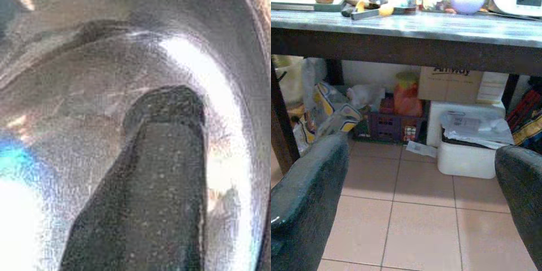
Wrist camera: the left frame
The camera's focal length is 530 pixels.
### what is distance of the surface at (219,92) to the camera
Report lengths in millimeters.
130 mm

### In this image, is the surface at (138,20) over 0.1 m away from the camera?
yes

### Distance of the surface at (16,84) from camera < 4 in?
no

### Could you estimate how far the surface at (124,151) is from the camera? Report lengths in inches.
3.1 in

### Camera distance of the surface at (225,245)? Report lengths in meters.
0.108 m

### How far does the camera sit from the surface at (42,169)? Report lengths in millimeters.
171 mm

